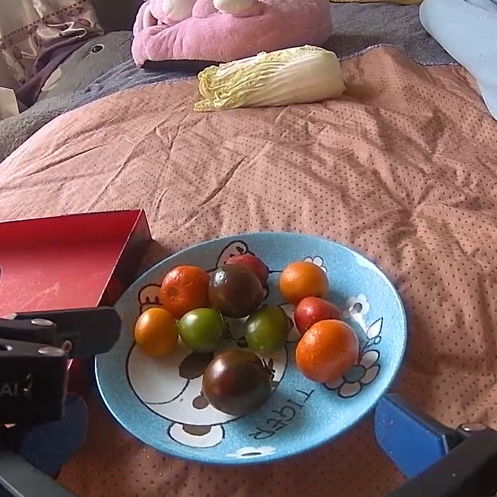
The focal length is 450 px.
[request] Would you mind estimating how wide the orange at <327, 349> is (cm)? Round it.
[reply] 4 cm
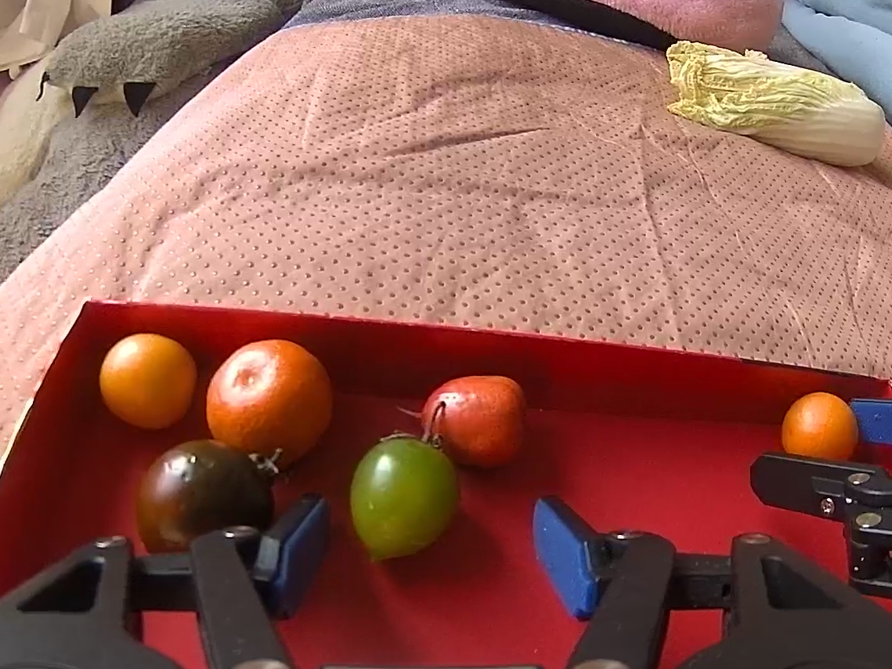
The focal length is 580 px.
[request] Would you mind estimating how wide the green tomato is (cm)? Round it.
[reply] 3 cm
